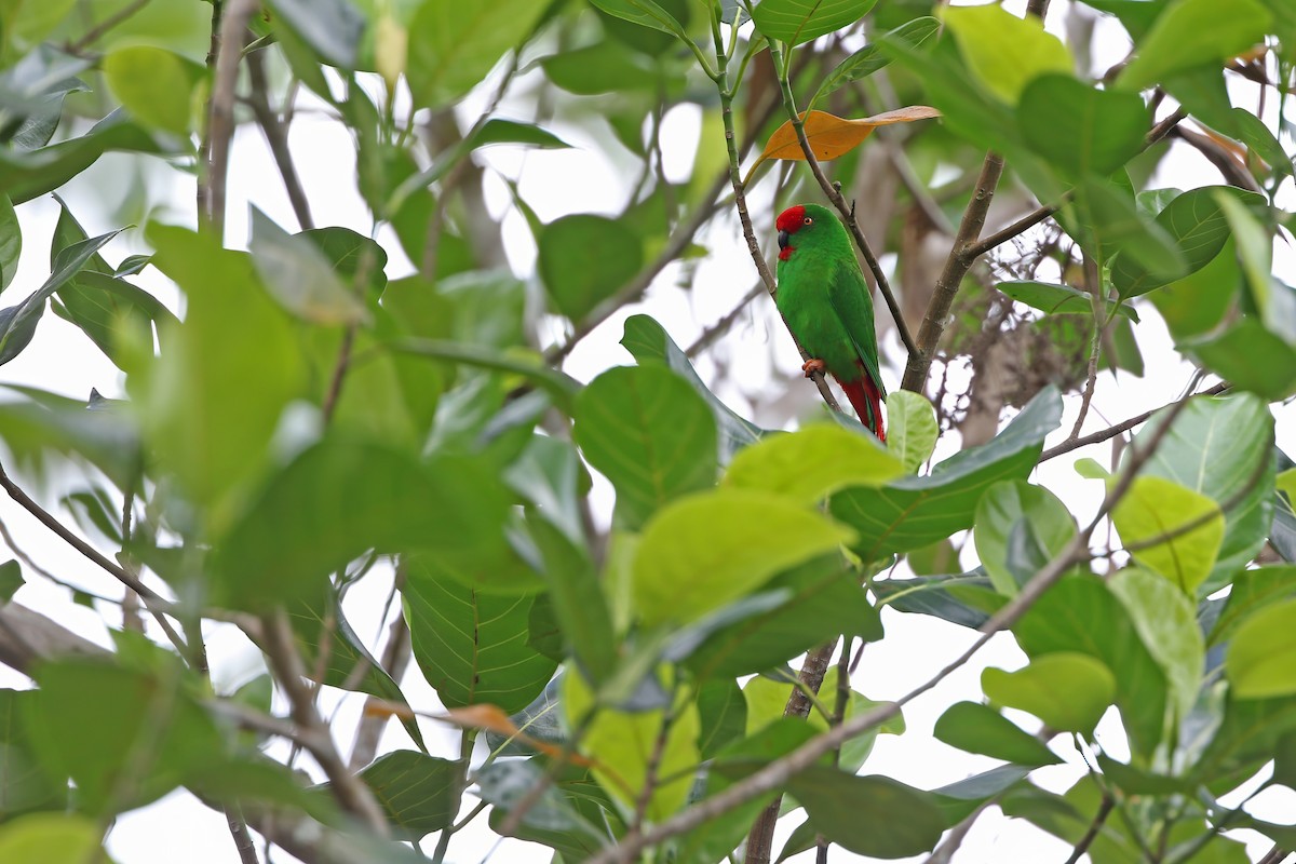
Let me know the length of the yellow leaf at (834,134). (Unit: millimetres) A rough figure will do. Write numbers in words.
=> One hundred twenty-two millimetres
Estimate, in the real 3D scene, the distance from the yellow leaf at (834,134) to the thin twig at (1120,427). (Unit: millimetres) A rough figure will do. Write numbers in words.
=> Two hundred thirty-eight millimetres
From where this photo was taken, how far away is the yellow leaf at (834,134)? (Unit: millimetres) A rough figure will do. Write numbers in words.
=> One thousand one hundred nine millimetres
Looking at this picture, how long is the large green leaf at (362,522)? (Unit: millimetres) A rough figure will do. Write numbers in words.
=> One hundred two millimetres
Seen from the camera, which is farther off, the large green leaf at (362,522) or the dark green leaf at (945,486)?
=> The dark green leaf
